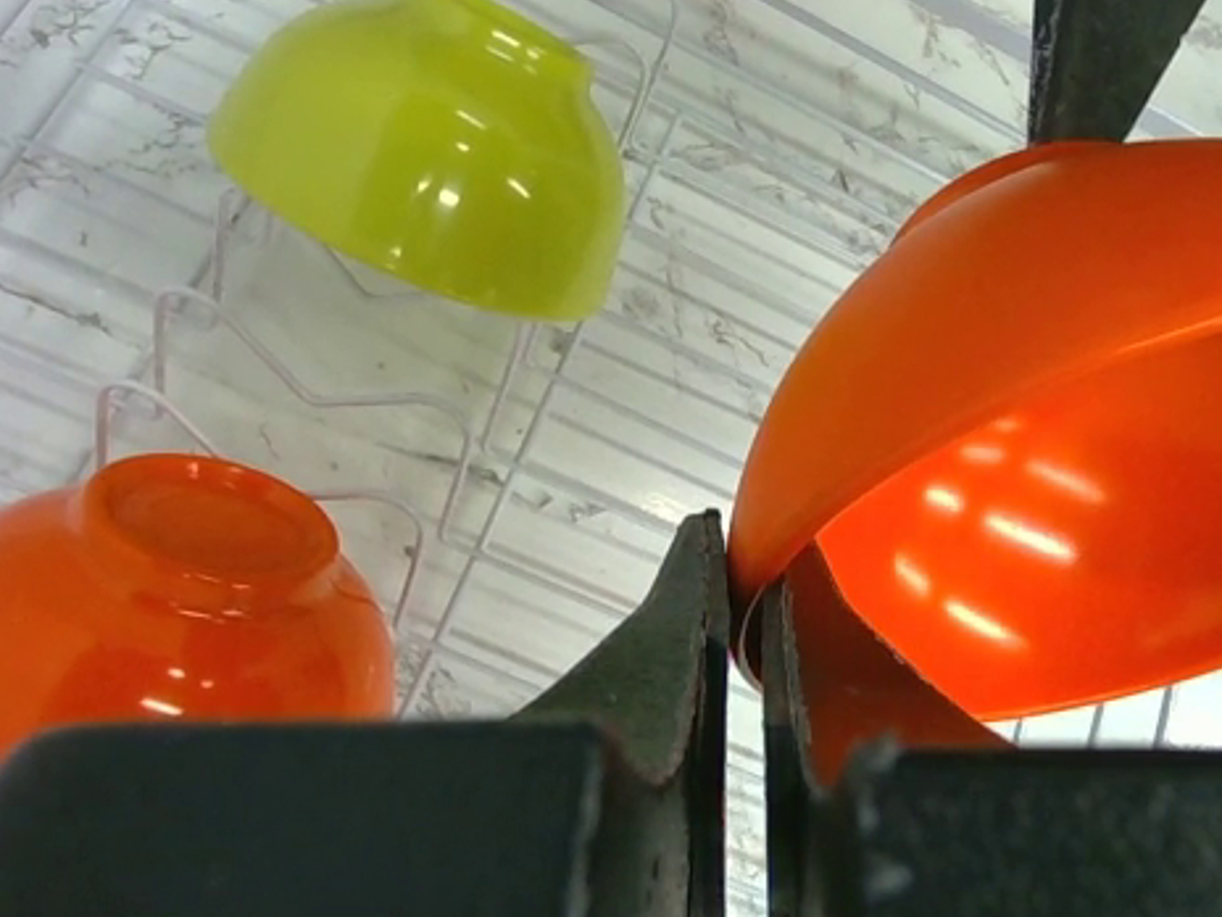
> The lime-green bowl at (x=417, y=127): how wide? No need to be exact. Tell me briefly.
Maybe 10 centimetres.
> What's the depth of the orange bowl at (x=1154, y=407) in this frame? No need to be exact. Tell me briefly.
Maybe 17 centimetres.
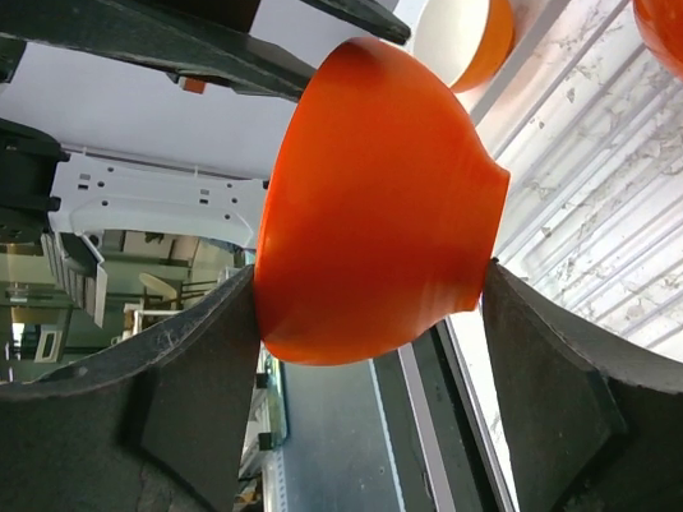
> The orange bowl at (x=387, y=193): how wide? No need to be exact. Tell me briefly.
Maybe 7 centimetres.
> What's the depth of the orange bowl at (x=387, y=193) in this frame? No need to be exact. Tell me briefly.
Maybe 13 centimetres.
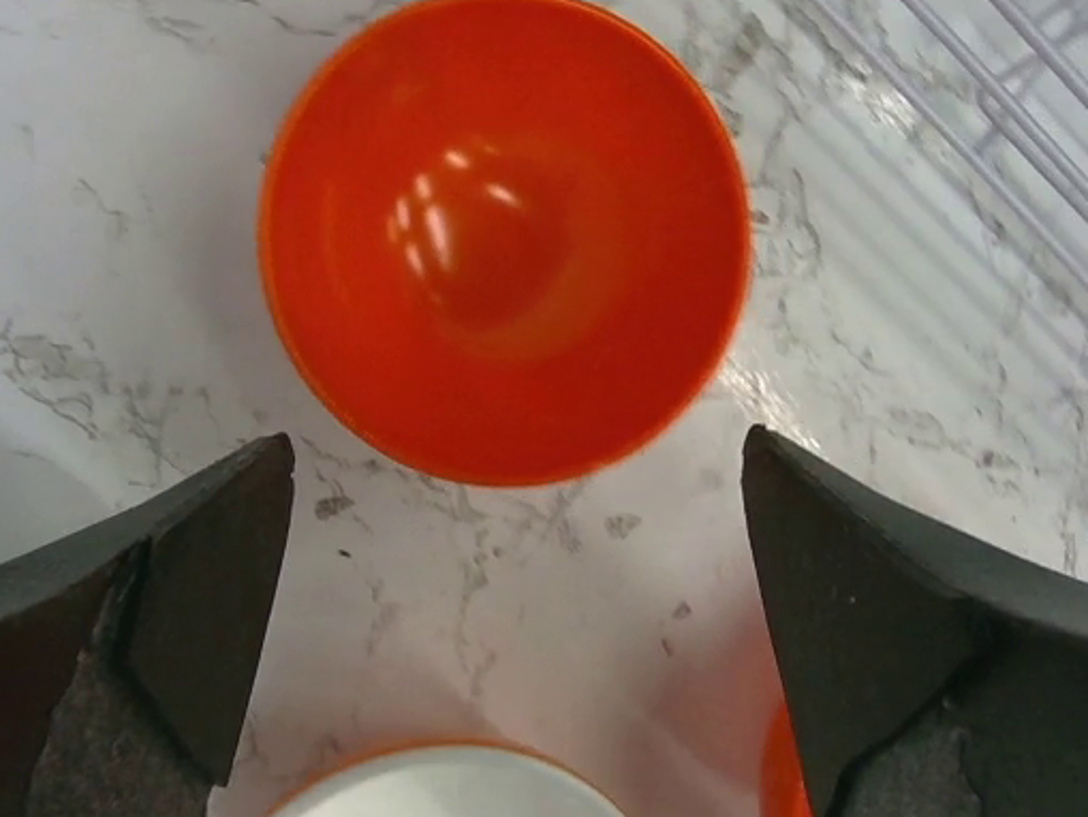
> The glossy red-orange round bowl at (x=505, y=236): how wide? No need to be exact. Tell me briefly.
Maybe 11 centimetres.
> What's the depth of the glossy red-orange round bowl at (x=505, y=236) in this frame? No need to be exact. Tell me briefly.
Maybe 22 centimetres.
